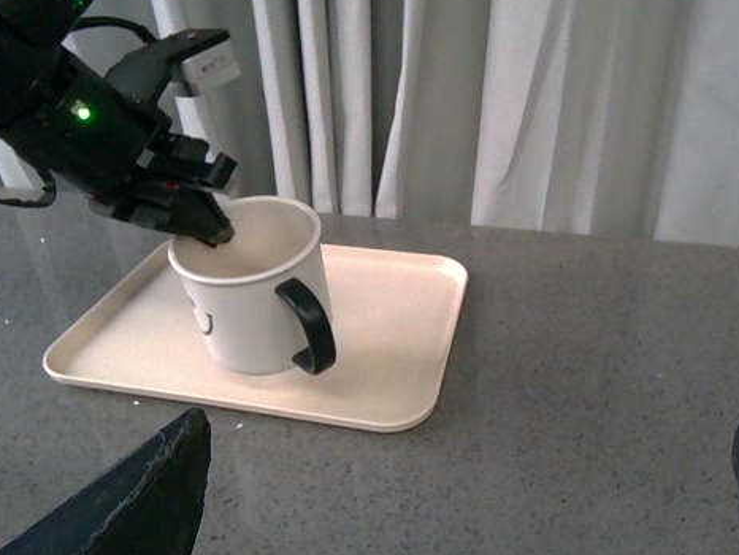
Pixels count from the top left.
depth of point (238,375): 48.2 cm
depth of point (153,270): 62.0 cm
depth of point (276,325): 41.0 cm
depth of point (360,34): 59.6 cm
depth of point (546,111): 56.8 cm
depth of point (382,338): 51.2 cm
